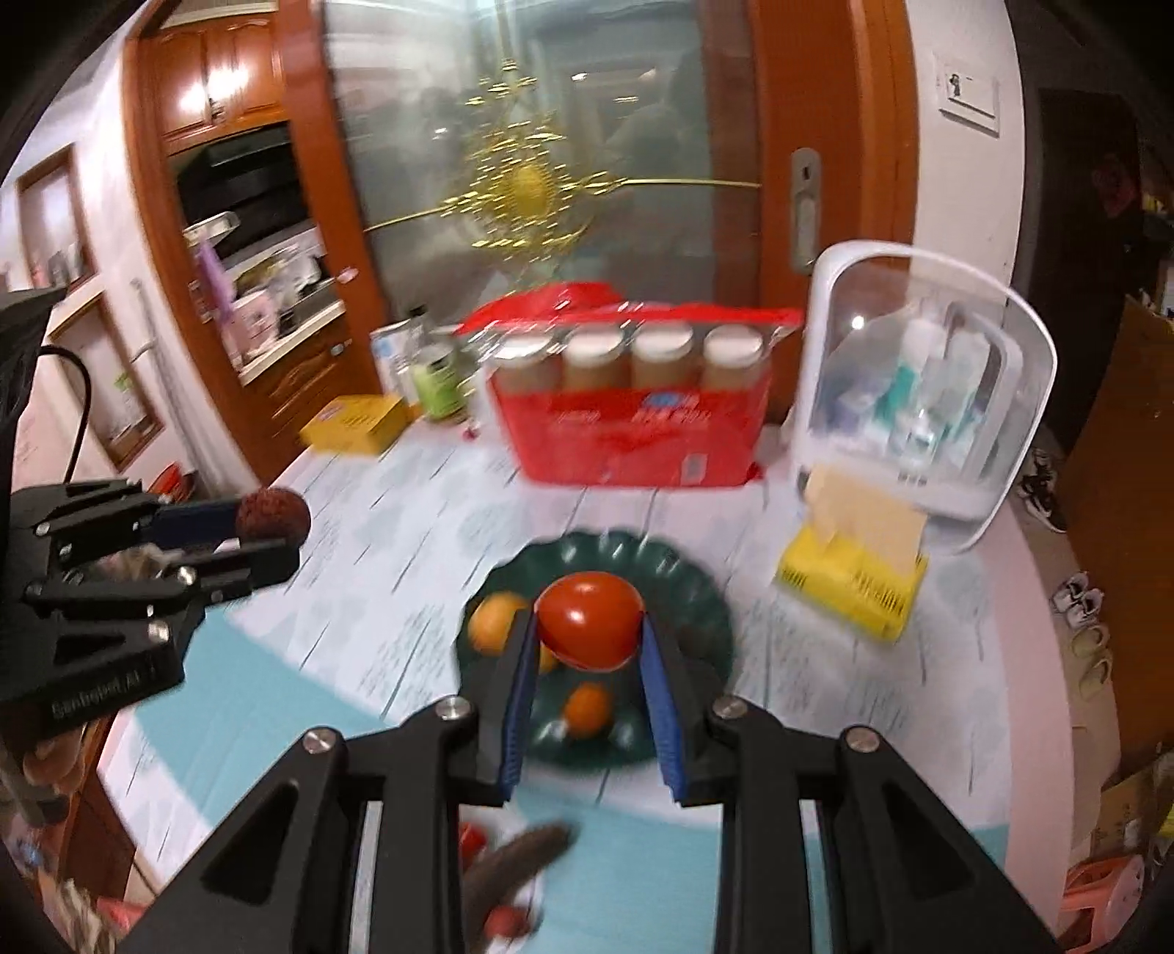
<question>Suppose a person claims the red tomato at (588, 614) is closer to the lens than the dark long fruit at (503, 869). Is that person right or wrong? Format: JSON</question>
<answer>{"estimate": "right"}</answer>
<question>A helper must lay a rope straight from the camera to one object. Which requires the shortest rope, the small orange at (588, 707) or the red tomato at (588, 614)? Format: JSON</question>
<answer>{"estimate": "the red tomato"}</answer>
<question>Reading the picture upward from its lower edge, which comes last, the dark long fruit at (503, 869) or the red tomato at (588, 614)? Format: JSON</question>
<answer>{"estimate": "the red tomato"}</answer>
